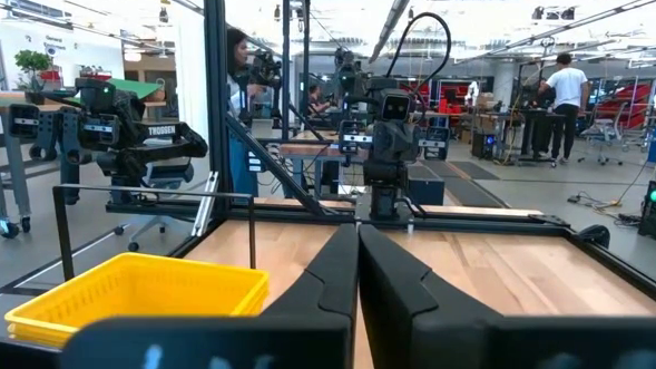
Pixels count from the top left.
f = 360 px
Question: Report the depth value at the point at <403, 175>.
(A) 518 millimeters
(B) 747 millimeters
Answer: B

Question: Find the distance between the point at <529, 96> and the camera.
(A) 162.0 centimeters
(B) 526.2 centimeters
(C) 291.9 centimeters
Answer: B

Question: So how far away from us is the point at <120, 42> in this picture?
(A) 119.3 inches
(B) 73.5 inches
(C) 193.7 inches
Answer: C

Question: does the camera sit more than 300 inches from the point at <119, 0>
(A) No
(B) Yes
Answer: A

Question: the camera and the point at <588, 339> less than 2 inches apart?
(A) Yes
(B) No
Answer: A

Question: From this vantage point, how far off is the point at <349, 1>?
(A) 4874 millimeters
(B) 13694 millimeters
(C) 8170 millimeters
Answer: A

